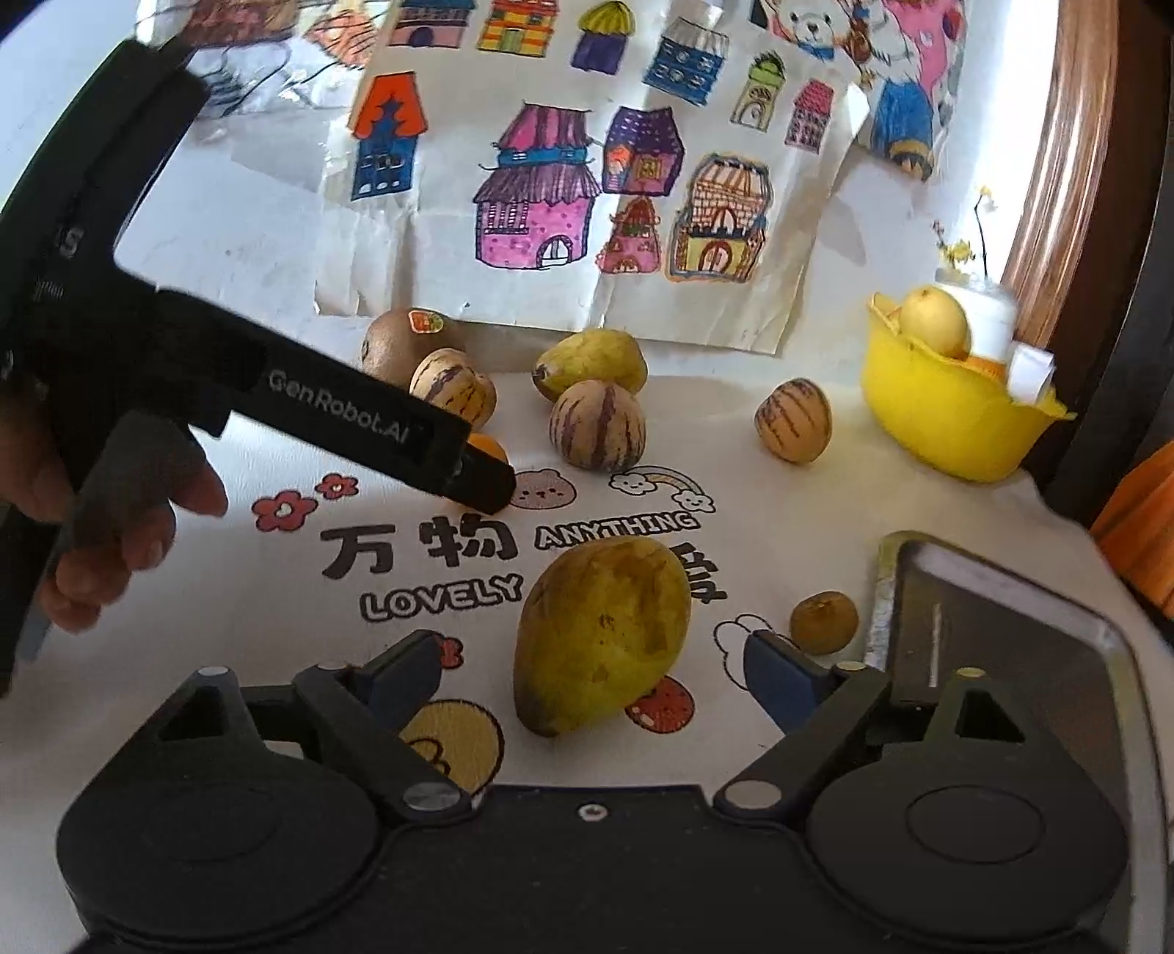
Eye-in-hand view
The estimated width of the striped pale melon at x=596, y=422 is 5.1 cm.
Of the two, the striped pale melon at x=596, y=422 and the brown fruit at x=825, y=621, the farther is the striped pale melon.
